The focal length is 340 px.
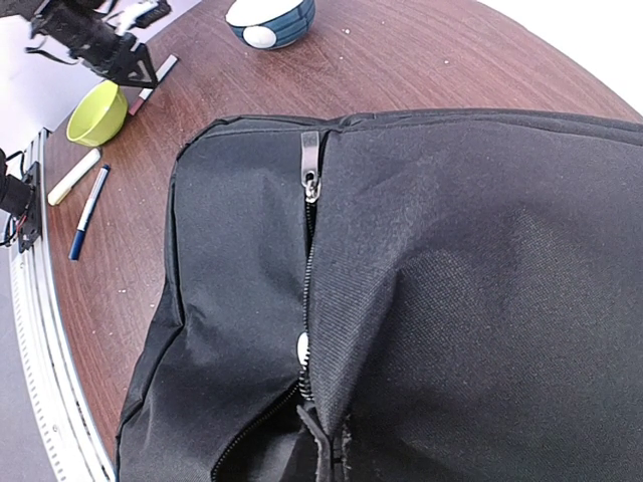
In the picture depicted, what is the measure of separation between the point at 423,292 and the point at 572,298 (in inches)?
2.33

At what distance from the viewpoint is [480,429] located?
0.103 metres

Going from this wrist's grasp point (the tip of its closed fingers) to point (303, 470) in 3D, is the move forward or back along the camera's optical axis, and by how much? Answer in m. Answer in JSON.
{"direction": "back", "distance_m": 0.030}

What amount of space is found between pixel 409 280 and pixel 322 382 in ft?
0.155

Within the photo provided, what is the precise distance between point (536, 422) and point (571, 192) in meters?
0.095

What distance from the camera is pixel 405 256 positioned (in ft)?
0.378

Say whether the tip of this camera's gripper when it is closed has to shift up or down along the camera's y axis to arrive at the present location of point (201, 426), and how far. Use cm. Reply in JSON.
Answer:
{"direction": "down", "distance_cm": 2.8}

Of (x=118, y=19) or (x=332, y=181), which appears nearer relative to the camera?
(x=332, y=181)

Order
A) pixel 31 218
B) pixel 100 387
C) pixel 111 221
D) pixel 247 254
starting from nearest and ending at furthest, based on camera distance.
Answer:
pixel 247 254
pixel 100 387
pixel 111 221
pixel 31 218

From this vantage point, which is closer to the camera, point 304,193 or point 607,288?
point 607,288

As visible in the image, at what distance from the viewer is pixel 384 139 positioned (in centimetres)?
15.0

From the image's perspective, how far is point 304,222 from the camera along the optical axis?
15.1cm

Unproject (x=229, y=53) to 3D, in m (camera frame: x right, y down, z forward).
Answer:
(-0.139, -0.265, 0.426)

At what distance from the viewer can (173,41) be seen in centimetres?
49.0

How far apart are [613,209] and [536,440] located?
0.101m

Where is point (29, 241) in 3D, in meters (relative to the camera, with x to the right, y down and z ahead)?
(-0.487, 0.004, 0.411)

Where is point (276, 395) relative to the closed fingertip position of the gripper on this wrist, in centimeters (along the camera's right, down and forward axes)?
(-2.3, 1.2, 4.3)

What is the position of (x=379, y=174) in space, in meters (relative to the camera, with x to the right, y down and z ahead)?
(0.022, -0.027, 0.139)

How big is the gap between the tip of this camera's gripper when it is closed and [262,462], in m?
0.052

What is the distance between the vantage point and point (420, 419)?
109 mm

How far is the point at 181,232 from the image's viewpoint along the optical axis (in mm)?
195

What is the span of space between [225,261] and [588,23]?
452mm

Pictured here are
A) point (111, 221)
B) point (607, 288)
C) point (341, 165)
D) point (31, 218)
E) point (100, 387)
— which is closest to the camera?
point (607, 288)

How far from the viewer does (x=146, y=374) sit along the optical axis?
0.180 m

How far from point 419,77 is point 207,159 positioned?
25.3cm

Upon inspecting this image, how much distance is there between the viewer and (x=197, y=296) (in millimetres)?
186
